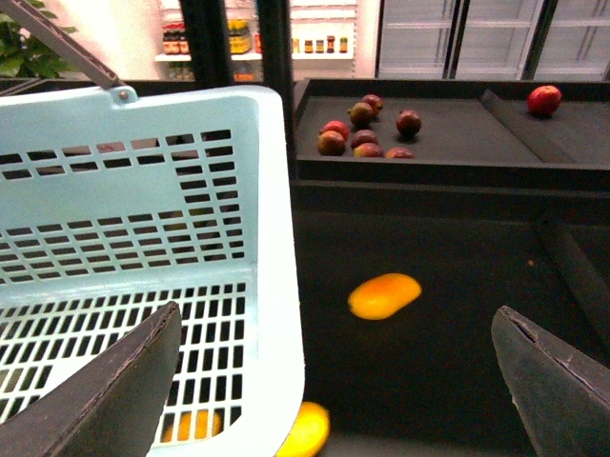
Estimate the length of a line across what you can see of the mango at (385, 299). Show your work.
Real size ≈ 6.0 cm
Endpoints: (374, 277), (393, 314)
Size in the image = √((393 − 374)² + (314 − 277)²) = 42 px
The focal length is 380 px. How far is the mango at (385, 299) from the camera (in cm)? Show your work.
Distance from the camera = focal length × real size / size in the image = 380 × 6.0 / 42 = 54.3 cm
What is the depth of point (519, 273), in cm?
68.6
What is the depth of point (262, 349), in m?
0.150
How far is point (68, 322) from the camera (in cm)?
38.2
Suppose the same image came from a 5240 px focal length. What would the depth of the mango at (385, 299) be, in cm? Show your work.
Distance from the camera = focal length × real size / size in the image = 5240 × 6.0 / 42 = 748.6 cm
